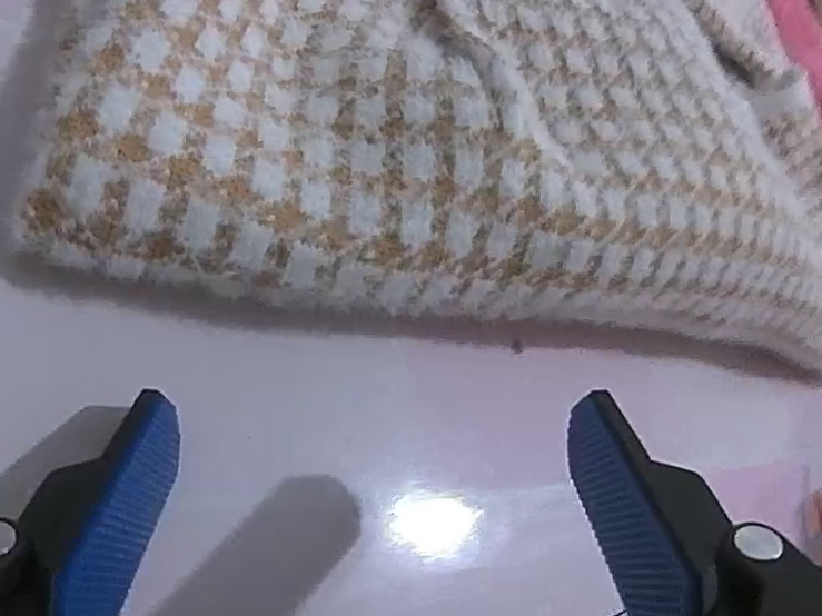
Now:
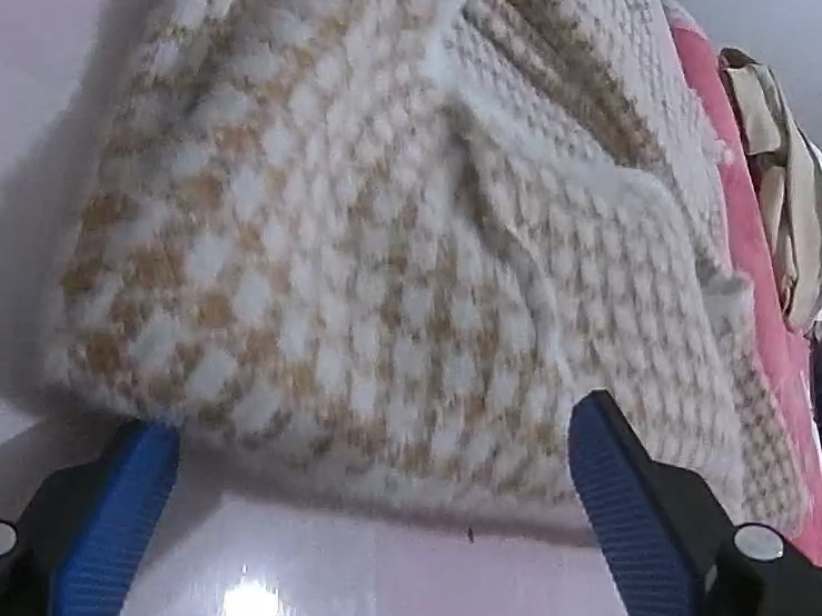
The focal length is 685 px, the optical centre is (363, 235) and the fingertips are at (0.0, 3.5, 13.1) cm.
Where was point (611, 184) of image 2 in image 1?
out of view
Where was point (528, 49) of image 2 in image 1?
out of view
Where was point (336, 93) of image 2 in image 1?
out of view
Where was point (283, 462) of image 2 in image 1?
[250, 278]
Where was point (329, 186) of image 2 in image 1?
[269, 36]
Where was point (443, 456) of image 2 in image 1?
[418, 243]
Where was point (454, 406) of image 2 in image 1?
[420, 192]
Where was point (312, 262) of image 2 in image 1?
[246, 99]
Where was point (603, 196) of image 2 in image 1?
out of view
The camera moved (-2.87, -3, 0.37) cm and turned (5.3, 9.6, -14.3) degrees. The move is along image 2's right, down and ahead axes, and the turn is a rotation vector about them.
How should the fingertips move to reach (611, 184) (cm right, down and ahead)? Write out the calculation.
Match in image 1: out of view, so can't triangulate
Depth: about 22.4 cm
Right of the camera: about 8.5 cm
Down from the camera: about -1.8 cm
From the fingertips = (right, down, depth) - fingertips = (8.5, -1.8, 22.4) - (0.0, 3.5, 13.1) = (8.5, -5.3, 9.3) cm
Between the fingers? no
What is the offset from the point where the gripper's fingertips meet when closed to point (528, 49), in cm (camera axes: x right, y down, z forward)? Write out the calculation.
Match in image 1: out of view, so can't triangulate
Depth: about 29.2 cm
Right of the camera: about 7.4 cm
Down from the camera: about -8.3 cm
From the fingertips = (right, down, depth) - fingertips = (7.4, -8.3, 29.2) - (0.0, 3.5, 13.1) = (7.4, -11.8, 16.1) cm
Between the fingers? no
